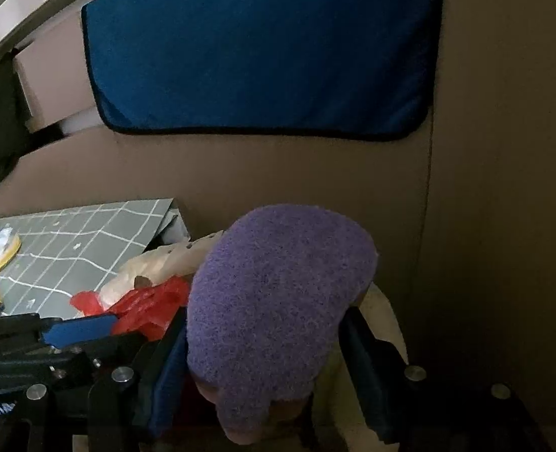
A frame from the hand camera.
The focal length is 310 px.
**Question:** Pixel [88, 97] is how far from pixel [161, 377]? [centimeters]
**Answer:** 36.7 centimeters.

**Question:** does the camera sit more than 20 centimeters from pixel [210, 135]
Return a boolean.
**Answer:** True

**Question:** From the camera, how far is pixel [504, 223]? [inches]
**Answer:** 8.8 inches.

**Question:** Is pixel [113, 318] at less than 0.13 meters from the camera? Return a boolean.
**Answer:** False

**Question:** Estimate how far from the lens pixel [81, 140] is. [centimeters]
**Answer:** 34.7 centimeters.

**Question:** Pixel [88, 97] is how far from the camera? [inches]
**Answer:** 12.1 inches.

